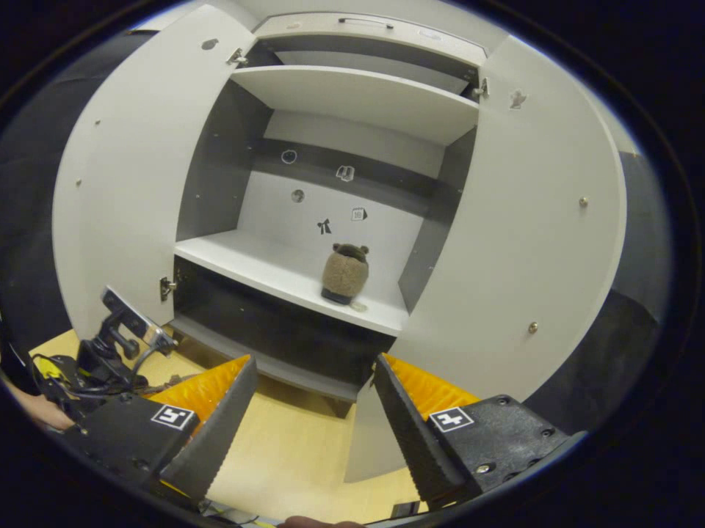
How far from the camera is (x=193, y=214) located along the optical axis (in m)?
0.41

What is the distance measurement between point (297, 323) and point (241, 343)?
0.557 ft

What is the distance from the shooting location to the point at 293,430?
1.257ft

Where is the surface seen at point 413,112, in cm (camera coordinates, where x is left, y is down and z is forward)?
(-14.1, -35.3, 37.8)

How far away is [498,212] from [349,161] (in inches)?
18.02

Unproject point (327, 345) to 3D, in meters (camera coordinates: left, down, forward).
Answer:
(0.055, 0.227, 0.542)

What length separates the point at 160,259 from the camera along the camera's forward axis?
1.096 feet

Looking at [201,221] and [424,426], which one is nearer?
[424,426]

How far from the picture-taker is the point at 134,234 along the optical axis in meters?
0.25

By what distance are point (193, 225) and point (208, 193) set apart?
0.297ft

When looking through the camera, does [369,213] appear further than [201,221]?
Yes

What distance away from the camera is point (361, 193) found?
0.58 metres

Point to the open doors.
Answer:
(527, 242)

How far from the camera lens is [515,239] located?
168 millimetres

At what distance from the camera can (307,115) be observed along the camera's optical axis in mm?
529

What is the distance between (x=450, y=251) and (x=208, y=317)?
20.81 inches

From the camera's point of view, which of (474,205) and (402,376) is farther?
(474,205)

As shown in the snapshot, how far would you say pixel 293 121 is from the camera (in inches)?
21.08
